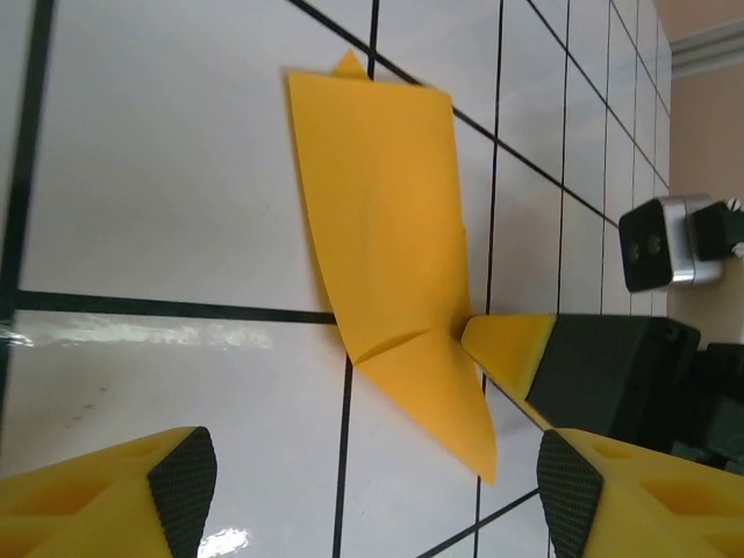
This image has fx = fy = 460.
What's the left-right and up-down distance between where the gripper is pointing and the orange-yellow paper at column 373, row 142? Reply in plain English. 0.1 centimeters left and 4.3 centimeters up in the tool frame.
How far does the orange-yellow paper lie from the point of view of this shot? Reply in plain English. The depth is 17.1 centimeters.
